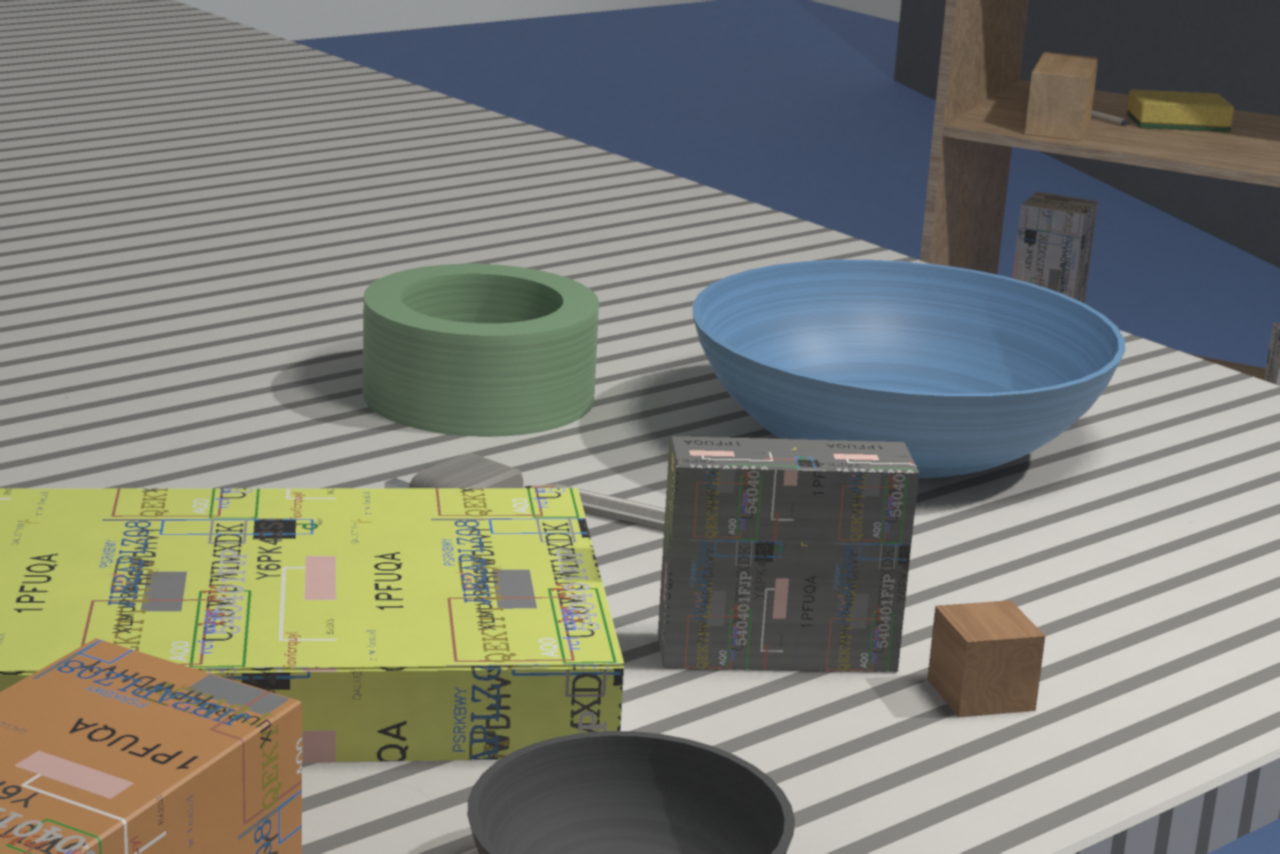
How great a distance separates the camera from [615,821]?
679 mm

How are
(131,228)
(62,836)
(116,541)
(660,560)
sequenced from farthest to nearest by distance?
1. (131,228)
2. (660,560)
3. (116,541)
4. (62,836)

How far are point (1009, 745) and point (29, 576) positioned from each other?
339 mm

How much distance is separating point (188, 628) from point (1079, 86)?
1.877m

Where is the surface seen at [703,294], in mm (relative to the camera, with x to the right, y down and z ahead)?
(29, -61, 1020)

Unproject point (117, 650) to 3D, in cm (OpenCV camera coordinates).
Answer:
(-15.2, 6.5, 64.9)

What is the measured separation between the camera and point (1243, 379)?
3.707 feet

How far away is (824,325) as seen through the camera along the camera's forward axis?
3.535 ft

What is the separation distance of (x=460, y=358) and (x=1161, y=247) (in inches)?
143.47

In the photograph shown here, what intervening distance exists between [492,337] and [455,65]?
4832mm

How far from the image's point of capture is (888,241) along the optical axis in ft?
14.351

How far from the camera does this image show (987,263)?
2.794 m

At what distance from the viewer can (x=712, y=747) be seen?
2.229 ft

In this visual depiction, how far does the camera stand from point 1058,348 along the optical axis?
104.1cm

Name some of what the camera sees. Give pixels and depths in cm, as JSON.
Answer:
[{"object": "box", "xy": [785, 554], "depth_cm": 78.1}, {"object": "block", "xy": [985, 658], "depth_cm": 76.6}]

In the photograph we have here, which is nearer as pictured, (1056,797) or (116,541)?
(1056,797)

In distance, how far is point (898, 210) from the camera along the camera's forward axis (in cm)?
459.9

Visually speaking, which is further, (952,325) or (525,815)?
(952,325)
